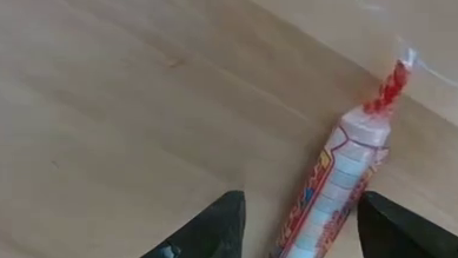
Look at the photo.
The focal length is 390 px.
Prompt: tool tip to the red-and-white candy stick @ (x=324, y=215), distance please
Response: Looks like 0.8 cm.

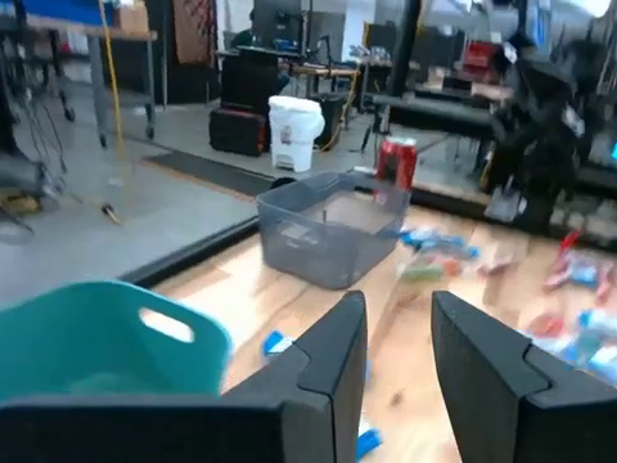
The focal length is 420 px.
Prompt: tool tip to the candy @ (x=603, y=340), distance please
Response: Looks like 43.3 cm.

